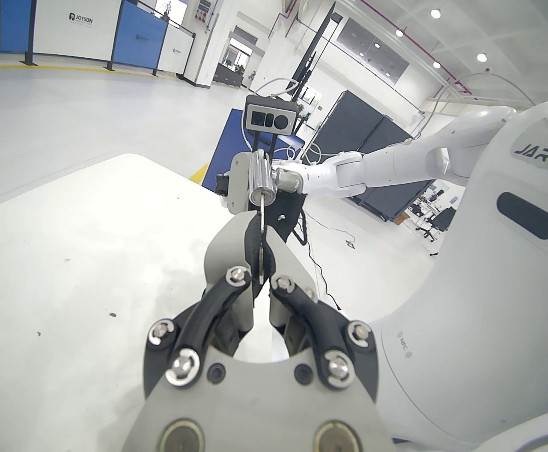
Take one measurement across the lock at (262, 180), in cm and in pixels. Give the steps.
True size ≈ 1.8 cm
Opposite edges: (248, 180), (273, 180)
Size in pixels = 273 - 248 = 25 px
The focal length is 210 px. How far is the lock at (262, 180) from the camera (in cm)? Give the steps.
Depth = focal length × true size / size in pixels = 210 × 1.8 / 25 = 15.1 cm
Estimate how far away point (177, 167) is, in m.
2.016
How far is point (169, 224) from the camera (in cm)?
53.2
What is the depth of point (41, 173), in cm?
115.7
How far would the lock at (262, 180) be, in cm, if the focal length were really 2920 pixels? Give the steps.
Depth = focal length × true size / size in pixels = 2920 × 1.8 / 25 = 210.2 cm
